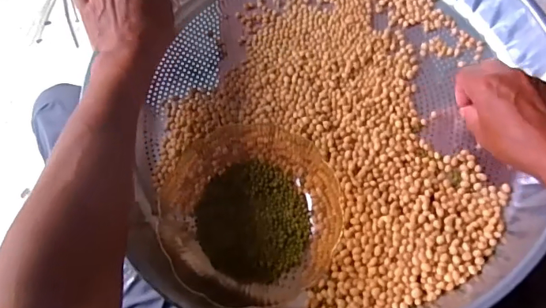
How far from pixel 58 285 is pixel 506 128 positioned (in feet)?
1.23

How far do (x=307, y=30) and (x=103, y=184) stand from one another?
32.2 cm

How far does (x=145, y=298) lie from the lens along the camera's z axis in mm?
424

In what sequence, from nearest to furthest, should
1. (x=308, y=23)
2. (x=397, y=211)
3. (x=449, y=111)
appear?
(x=397, y=211)
(x=449, y=111)
(x=308, y=23)

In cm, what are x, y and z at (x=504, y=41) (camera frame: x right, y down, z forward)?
(27.1, -13.2, 50.8)

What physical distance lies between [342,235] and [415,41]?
0.849ft

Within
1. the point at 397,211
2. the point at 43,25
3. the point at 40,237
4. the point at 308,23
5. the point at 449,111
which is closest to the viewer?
the point at 40,237

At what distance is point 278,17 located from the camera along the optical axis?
56.2 cm

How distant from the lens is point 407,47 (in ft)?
1.74

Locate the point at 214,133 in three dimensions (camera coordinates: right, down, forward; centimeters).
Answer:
(-6.5, -2.4, 49.3)

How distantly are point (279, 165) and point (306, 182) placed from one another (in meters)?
0.04

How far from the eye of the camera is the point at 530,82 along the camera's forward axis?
15.85 inches

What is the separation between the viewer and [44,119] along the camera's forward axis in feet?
1.61

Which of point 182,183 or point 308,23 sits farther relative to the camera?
point 308,23

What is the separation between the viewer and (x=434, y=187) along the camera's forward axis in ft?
1.51

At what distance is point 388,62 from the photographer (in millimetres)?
520

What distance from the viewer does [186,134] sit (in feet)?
1.65

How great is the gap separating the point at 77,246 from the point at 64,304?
41 millimetres

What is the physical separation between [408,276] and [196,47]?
361 mm

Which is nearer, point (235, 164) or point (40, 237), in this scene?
point (40, 237)

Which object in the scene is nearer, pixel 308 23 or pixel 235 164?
pixel 235 164

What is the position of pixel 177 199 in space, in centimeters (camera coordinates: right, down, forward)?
(-10.1, 4.7, 47.2)

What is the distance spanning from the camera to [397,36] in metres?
0.54
